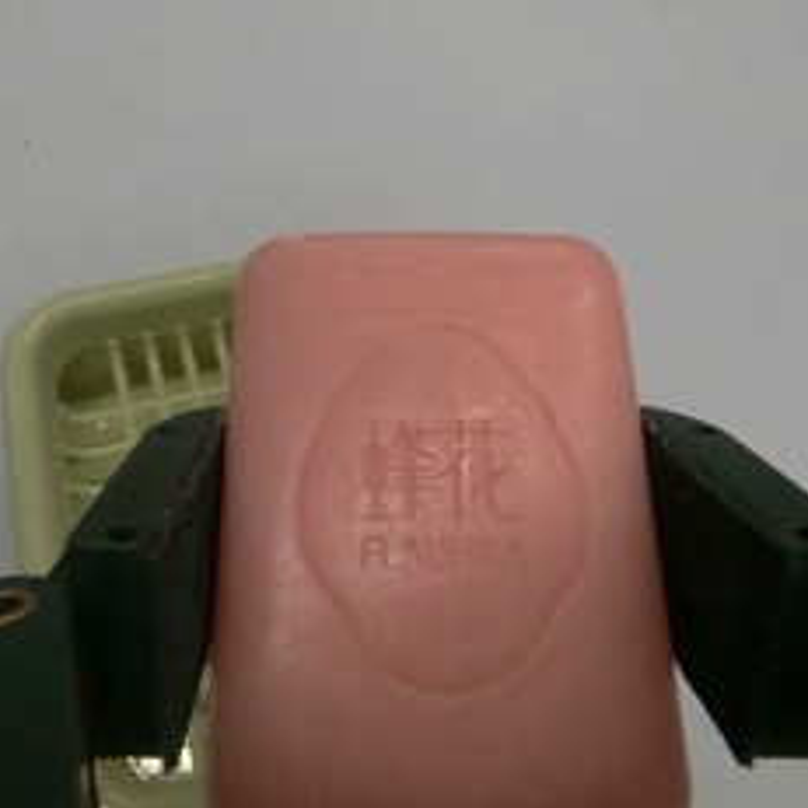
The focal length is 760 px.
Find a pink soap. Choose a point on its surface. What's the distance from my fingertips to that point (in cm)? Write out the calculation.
Where the fingertips would meet: pixel (411, 470), depth: about 11.4 cm
Pink soap: pixel (445, 676), depth: about 7.2 cm
Ahead = object depth - fingertip depth = 7.2 - 11.4 = -4.2 cm
Right of the fingertips: about 0.0 cm
Down from the fingertips: about 1.7 cm
Distance = sqrt(ahead^2 + right^2 + down^2) = sqrt((-4.2)^2 + 0.0^2 + 1.7^2) = 4.5 cm
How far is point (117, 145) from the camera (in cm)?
24.9
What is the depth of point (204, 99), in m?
0.262
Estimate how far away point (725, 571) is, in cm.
7.4
